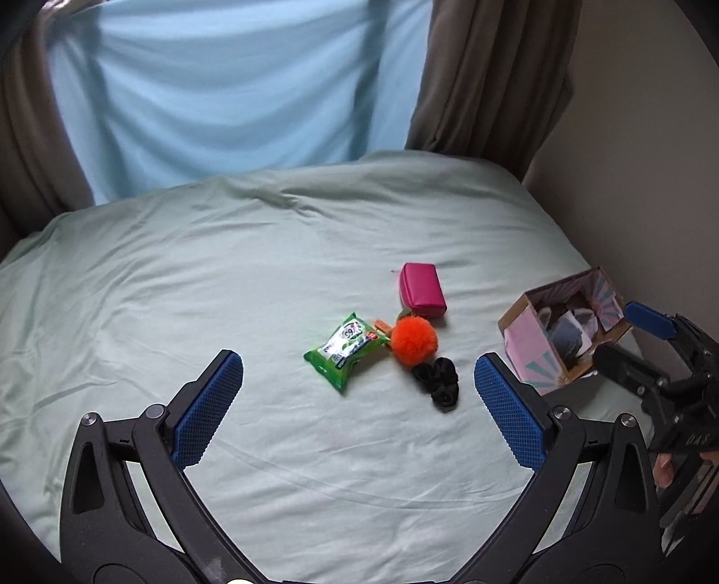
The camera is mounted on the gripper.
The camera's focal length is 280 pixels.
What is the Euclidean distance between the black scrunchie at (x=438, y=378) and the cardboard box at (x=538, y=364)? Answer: 17.8cm
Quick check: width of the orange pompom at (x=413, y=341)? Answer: 7.0cm
